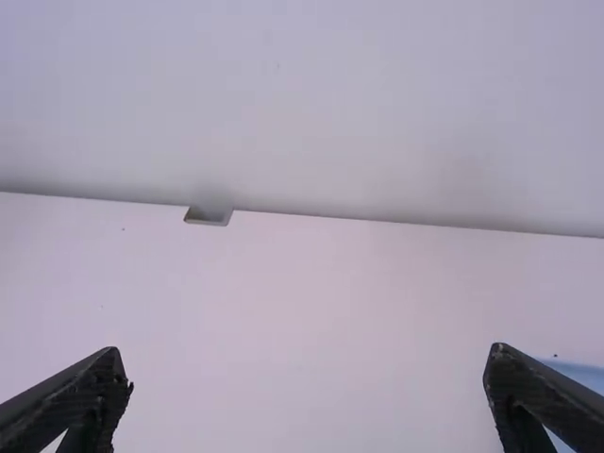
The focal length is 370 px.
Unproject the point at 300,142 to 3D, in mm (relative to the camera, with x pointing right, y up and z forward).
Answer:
(-3, 109, 456)

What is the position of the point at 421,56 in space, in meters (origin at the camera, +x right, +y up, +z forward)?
(0.117, 0.174, 0.365)

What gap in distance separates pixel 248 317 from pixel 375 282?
0.489ft

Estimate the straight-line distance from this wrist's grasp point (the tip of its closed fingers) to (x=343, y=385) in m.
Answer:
0.285

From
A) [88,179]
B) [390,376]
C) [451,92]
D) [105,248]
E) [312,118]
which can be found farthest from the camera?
[88,179]

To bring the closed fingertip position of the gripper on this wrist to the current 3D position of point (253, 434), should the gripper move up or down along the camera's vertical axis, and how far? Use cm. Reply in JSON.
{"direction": "down", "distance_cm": 14.7}

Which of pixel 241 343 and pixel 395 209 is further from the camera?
pixel 395 209

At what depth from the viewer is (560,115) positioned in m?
0.385

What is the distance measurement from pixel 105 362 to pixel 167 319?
34.7 centimetres

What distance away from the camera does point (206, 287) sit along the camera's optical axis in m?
0.437

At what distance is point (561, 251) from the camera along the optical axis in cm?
44.6

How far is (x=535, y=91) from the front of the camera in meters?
0.372

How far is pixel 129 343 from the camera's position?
39.3cm

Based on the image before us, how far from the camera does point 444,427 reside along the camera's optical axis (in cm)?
32.4

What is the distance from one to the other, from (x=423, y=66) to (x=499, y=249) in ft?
0.781

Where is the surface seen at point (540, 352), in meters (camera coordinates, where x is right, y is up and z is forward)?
(0.236, -0.121, 0.364)

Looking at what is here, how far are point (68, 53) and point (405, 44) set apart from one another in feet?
1.228

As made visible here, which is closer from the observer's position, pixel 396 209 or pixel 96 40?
pixel 96 40

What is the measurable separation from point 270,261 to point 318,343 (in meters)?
0.121

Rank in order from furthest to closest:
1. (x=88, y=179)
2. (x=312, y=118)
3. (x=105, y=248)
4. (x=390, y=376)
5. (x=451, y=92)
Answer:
(x=88, y=179) > (x=105, y=248) > (x=312, y=118) > (x=451, y=92) > (x=390, y=376)

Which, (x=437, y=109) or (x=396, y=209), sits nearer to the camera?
(x=437, y=109)

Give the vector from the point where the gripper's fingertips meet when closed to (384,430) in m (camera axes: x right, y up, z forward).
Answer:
(0.071, -0.142, 0.230)

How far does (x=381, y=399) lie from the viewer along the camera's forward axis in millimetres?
343

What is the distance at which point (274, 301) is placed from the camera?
1.376ft

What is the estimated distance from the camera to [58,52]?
42.0 cm

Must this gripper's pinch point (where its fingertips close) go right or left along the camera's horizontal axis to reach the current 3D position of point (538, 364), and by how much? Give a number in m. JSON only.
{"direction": "right", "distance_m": 0.049}

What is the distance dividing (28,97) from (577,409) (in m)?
0.606
